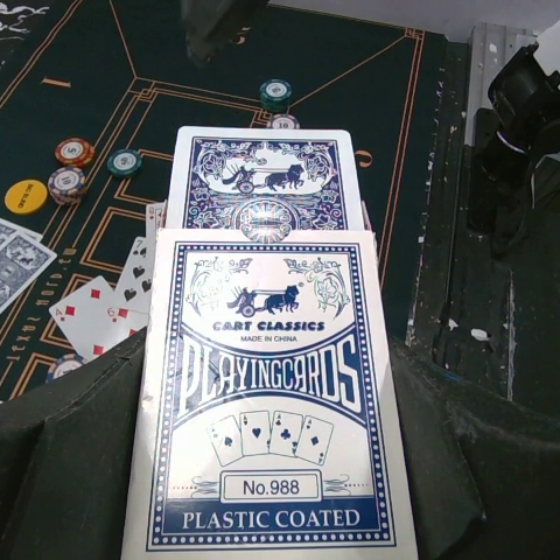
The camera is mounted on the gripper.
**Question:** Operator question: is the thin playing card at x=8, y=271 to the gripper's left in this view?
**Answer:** Yes.

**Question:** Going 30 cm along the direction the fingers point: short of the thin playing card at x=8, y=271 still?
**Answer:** No.

